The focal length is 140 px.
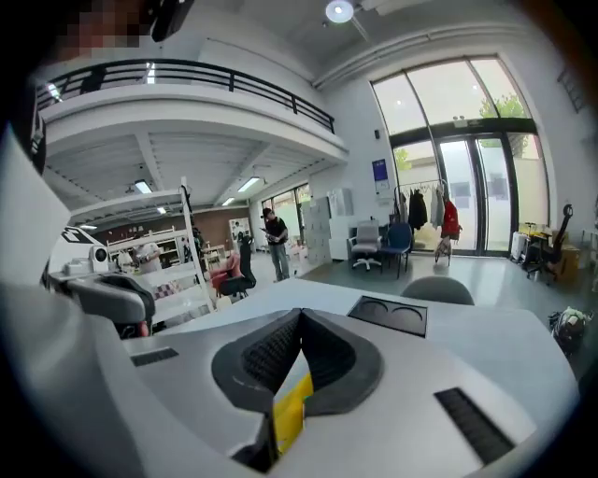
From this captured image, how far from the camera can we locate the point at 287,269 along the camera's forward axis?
3.25 meters

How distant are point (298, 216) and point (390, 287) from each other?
12.358 ft

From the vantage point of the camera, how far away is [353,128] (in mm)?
2841

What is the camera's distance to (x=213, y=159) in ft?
8.11

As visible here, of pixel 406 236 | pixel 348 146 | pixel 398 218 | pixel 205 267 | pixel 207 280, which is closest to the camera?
pixel 406 236

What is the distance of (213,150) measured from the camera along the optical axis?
7.153 feet

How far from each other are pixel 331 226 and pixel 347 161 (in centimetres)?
168.5

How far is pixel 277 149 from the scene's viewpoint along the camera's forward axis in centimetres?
272.3

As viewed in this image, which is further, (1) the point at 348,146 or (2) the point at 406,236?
(1) the point at 348,146

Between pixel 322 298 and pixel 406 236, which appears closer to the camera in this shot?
pixel 322 298

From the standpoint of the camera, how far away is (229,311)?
0.56 meters

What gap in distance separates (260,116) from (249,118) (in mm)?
196

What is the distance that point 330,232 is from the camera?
356.5cm

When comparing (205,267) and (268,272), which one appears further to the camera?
(205,267)

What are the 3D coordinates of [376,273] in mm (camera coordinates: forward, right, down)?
(2309, 1321, 574)

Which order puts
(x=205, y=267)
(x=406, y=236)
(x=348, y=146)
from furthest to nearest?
(x=205, y=267)
(x=348, y=146)
(x=406, y=236)

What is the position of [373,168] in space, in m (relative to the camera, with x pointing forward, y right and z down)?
(2.809, 1.629, -1.655)

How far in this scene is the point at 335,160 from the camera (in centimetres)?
303.5

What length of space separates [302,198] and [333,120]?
2565mm

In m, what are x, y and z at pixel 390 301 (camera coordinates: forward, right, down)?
(0.361, 0.262, 0.179)

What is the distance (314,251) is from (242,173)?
2881mm

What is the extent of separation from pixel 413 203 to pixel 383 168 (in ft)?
3.29

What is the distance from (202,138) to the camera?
67.94 inches
